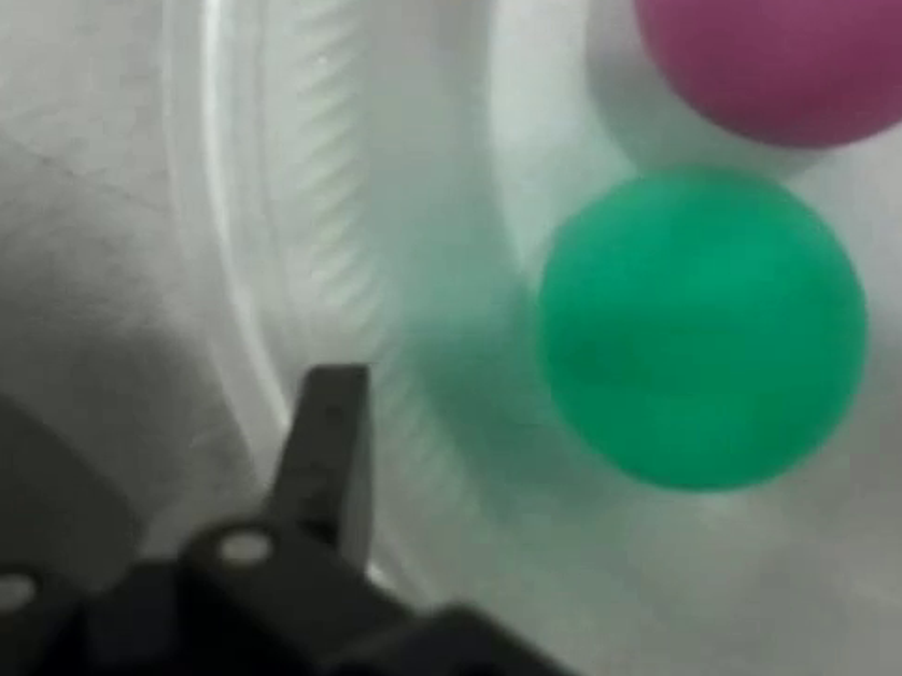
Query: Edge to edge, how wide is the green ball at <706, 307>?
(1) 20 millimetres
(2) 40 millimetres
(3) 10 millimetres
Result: (2) 40 millimetres
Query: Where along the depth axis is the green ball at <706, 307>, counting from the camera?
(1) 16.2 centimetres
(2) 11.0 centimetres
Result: (1) 16.2 centimetres
